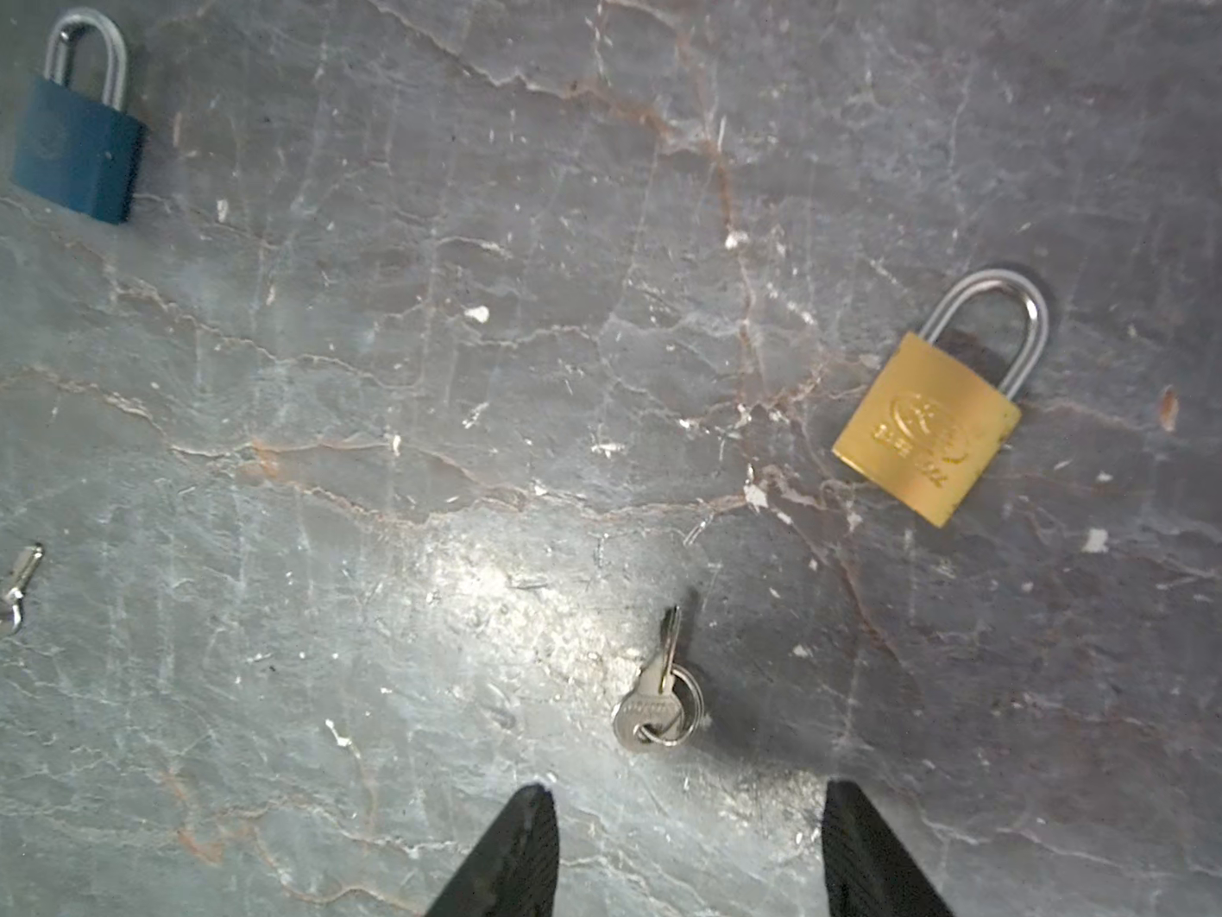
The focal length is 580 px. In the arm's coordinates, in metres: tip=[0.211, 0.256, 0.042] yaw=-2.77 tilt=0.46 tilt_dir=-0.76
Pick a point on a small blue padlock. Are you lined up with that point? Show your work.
Small blue padlock: at (79, 138)
Spot straight below the gripper: (714, 734)
Offset right in the picture ~ -0.147 m
Offset up in the picture ~ 0.126 m
Picture right, in the arm's axes = (cos(yaw), sin(yaw)) = (cos(-2.77), sin(-2.77)) = (-0.932, -0.363)
Picture up, in the arm's axes = (-sin(yaw), cos(yaw)) = (0.363, -0.932)
Move = offset right * picture right + offset up * picture up = -0.147 * (-0.932, -0.363) + 0.126 * (0.363, -0.932) = (0.183, -0.064) m
New position = tip + move = (0.211, 0.256) + (0.183, -0.064) = (0.394, 0.192) m
Distance to move = sqrt(0.183**2 + (-0.064)**2) = 0.194 m
Lined up (within 0.02 m)? 0.194 >= 0.02, so no
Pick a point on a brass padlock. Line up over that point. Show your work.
Brass padlock: at (925, 433)
Spot straight below the gripper: (714, 734)
Offset right in the picture ~ 0.039 m
Offset up in the picture ~ 0.060 m
Picture right, in the arm's axes = (cos(yaw), sin(yaw)) = (cos(-2.77), sin(-2.77)) = (-0.932, -0.363)
Picture up, in the arm's axes = (-sin(yaw), cos(yaw)) = (0.363, -0.932)
Move = offset right * picture right + offset up * picture up = 0.039 * (-0.932, -0.363) + 0.060 * (0.363, -0.932) = (-0.015, -0.070) m
New position = tip + move = (0.211, 0.256) + (-0.015, -0.070) = (0.196, 0.186) m
Distance to move = sqrt((-0.015)**2 + (-0.070)**2) = 0.072 m
Already lined up (within 0.02 m)? 0.072 >= 0.02, so no
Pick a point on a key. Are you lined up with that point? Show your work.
Key: at (5, 602)
Spot straight below the gripper: (714, 734)
Offset right in the picture ~ -0.202 m
Offset up in the picture ~ 0.019 m
Picture right, in the arm's axes = (cos(yaw), sin(yaw)) = (cos(-2.77), sin(-2.77)) = (-0.932, -0.363)
Picture up, in the arm's axes = (-sin(yaw), cos(yaw)) = (0.363, -0.932)
Move = offset right * picture right + offset up * picture up = -0.202 * (-0.932, -0.363) + 0.019 * (0.363, -0.932) = (0.195, 0.056) m
New position = tip + move = (0.211, 0.256) + (0.195, 0.056) = (0.406, 0.312) m
Distance to move = sqrt(0.195**2 + 0.056**2) = 0.203 m
Lined up (within 0.02 m)? 0.203 >= 0.02, so no
